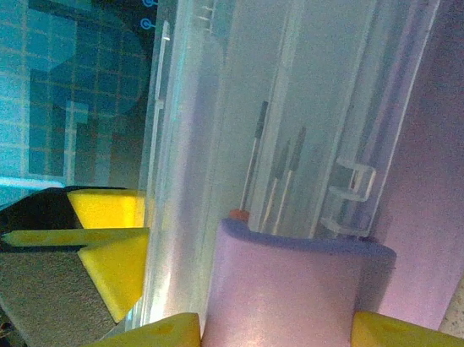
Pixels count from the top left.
From where the picture was taken, the handle located at column 283, row 288 is about 8.3 cm away.
Lining up the fingers on the handle located at column 283, row 288 means moving them 0.2 cm right and 1.7 cm up.
